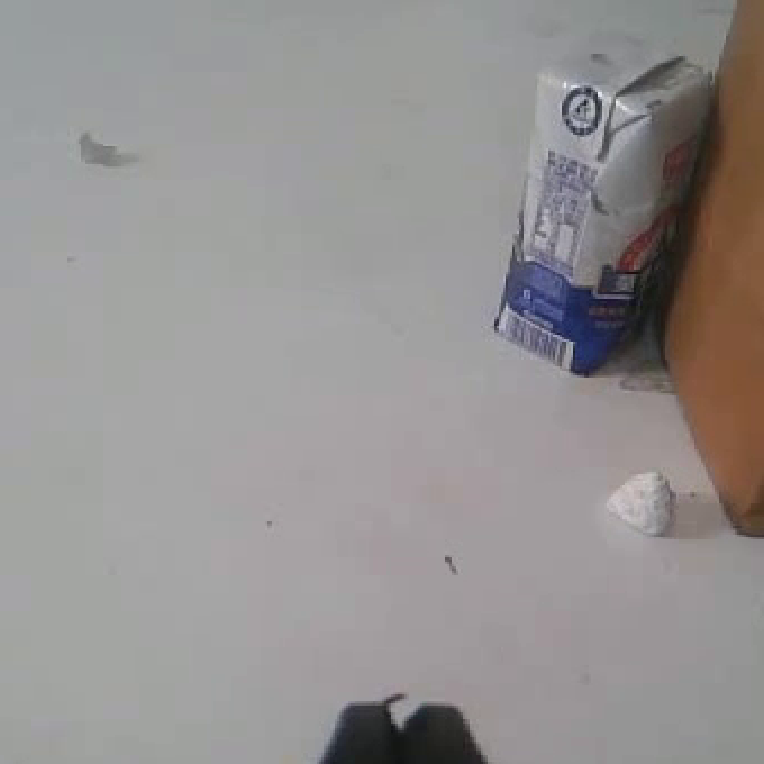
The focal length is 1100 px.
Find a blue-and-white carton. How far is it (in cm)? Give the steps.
Pixel: (623, 106)
Edge pixels: (527, 184), (674, 224)
Apparent size = √((674 − 527)² + (224 − 184)²) = 152 px
Real size ≈ 5.0 cm
Depth = focal length × real size ÷ apparent size = 1100 × 5.0 ÷ 152 = 36.2 cm
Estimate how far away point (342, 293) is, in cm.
42.9
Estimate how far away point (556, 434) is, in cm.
37.5
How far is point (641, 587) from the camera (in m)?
0.325
